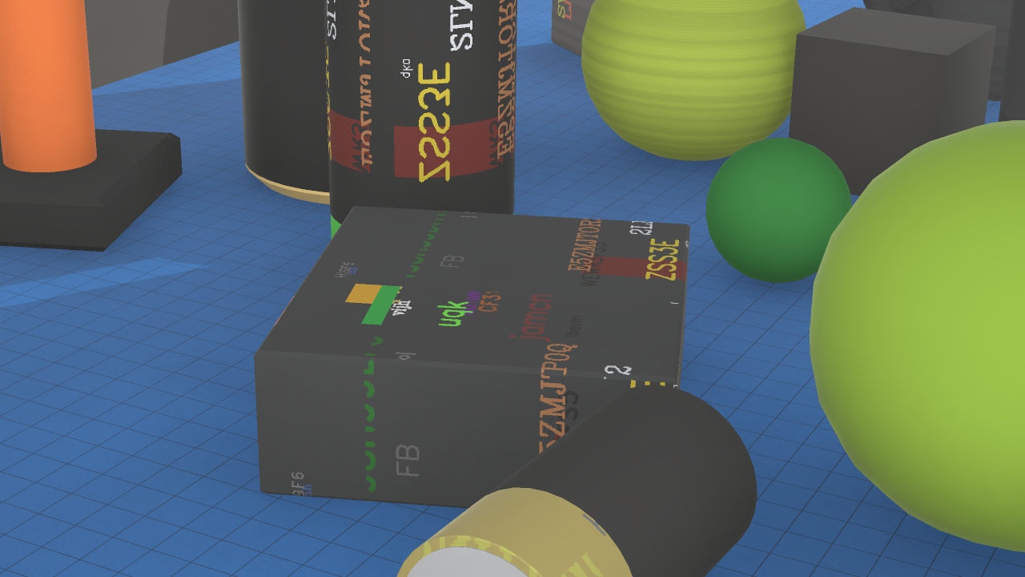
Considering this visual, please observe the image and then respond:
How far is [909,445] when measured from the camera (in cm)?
27.5

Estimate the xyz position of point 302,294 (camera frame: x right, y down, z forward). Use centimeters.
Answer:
(-4.2, 0.1, 33.0)

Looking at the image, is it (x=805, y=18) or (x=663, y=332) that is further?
(x=805, y=18)

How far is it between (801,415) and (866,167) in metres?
0.151

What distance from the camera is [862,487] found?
321 millimetres

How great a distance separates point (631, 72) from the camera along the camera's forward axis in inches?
19.10

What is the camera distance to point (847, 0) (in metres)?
0.740

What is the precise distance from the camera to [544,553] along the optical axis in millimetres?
236

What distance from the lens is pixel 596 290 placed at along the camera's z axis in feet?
1.095

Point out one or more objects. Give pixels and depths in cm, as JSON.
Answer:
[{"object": "block", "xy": [886, 86], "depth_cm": 47.0}, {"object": "box", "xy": [460, 349], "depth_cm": 30.6}]

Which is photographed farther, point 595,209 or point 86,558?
point 595,209

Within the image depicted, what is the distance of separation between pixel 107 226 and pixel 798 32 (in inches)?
8.16

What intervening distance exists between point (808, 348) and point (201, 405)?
0.137 meters

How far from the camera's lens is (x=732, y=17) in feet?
1.566

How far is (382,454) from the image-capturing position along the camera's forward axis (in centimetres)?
30.8

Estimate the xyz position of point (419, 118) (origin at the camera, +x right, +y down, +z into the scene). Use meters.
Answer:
(-0.022, -0.040, 0.391)

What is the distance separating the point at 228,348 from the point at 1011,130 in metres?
0.180
